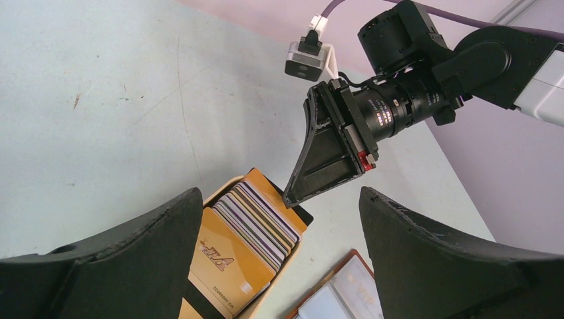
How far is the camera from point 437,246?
7.5 cm

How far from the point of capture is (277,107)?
48.3cm

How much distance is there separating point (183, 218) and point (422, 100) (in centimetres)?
26.2

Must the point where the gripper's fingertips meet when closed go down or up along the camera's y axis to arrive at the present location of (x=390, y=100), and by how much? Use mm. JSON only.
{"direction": "up", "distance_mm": 78}

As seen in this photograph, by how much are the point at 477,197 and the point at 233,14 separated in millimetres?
720

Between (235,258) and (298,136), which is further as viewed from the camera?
(298,136)

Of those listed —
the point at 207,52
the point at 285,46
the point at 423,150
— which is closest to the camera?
the point at 207,52

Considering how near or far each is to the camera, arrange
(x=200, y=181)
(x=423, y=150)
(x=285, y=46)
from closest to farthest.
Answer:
(x=200, y=181) → (x=285, y=46) → (x=423, y=150)

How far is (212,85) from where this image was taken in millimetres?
429

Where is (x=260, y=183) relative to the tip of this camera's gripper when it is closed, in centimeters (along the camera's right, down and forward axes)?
(-2.3, 0.7, 15.8)

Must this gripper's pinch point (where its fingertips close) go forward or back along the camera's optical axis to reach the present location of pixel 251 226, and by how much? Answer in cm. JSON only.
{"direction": "forward", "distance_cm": 12.7}

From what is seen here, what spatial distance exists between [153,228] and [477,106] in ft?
2.847

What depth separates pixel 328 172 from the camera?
0.289 metres

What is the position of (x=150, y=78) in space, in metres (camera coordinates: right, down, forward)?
(-0.174, -0.107, 0.372)

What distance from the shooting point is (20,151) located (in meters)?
0.251

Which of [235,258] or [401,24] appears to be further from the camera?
[401,24]

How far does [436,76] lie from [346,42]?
0.420m

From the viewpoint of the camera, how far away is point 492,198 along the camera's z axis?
0.695 meters

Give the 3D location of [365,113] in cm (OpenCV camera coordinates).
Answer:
(8.1, -4.6, 28.2)

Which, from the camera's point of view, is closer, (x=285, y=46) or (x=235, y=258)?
(x=235, y=258)

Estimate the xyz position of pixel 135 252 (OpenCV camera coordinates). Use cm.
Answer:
(-4.3, 2.7, 8.2)

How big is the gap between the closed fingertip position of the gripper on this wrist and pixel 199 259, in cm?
14.0

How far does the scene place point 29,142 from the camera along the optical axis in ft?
0.848

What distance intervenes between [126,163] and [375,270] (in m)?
0.269

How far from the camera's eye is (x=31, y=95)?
0.282 meters

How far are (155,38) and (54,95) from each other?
0.576 feet

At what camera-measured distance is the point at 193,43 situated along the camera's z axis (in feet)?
1.501
